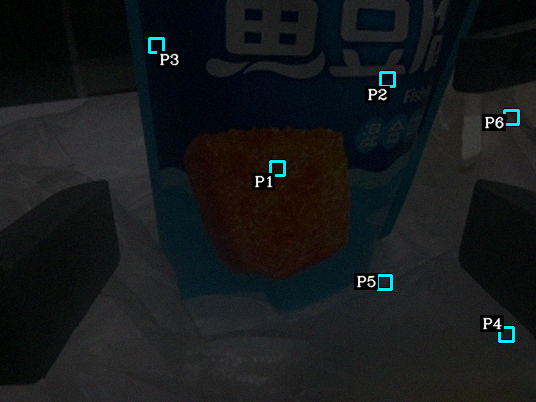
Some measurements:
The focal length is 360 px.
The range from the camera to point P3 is 13 cm.
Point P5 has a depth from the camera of 22 cm.
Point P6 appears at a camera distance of 23 cm.
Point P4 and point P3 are 21 cm apart.
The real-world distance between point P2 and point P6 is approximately 13 cm.
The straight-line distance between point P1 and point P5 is 11 cm.
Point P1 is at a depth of 15 cm.
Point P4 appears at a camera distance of 19 cm.
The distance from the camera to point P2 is 15 cm.
